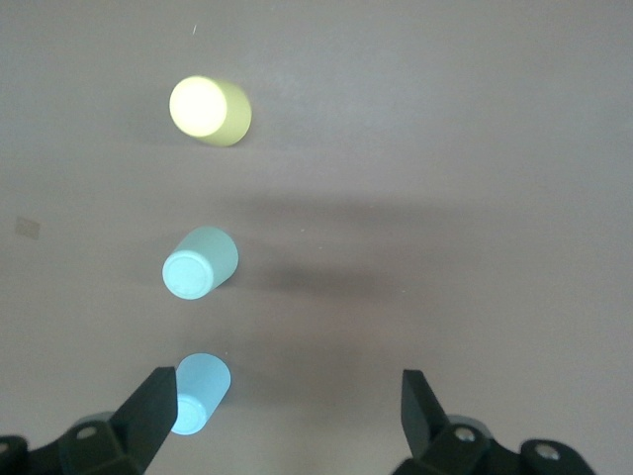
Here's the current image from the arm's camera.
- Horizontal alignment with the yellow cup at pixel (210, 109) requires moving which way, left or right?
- left
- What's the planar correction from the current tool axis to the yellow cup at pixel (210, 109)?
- 3.6in to the left and 6.3in up
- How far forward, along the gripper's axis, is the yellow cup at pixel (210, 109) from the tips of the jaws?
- ~8.9in
